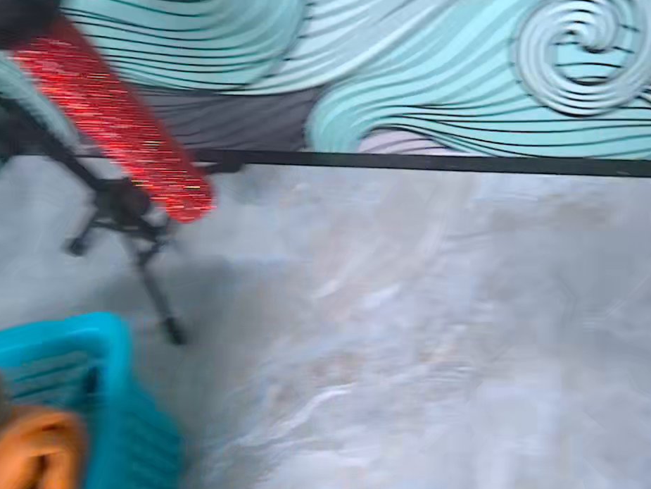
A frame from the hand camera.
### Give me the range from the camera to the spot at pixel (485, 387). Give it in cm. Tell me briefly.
I'd say 30.8 centimetres.

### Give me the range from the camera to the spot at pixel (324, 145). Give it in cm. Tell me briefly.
I'd say 53.3 centimetres.

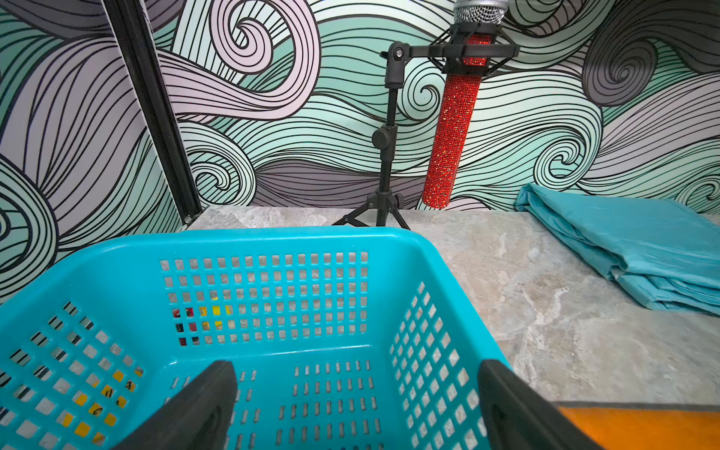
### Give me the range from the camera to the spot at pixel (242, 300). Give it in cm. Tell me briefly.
I'd say 21.9 centimetres.

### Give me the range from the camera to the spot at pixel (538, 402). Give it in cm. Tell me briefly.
I'd say 7.0 centimetres.

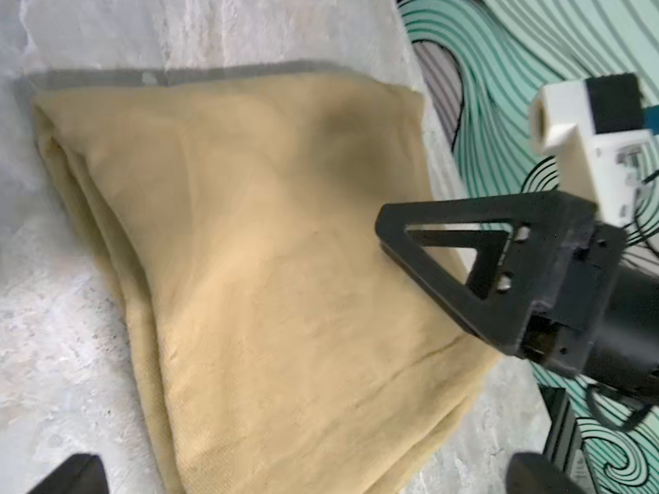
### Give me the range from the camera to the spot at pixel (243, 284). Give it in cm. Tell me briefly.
I'd say 21.0 centimetres.

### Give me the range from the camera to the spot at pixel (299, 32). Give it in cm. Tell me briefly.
I'd say 32.6 centimetres.

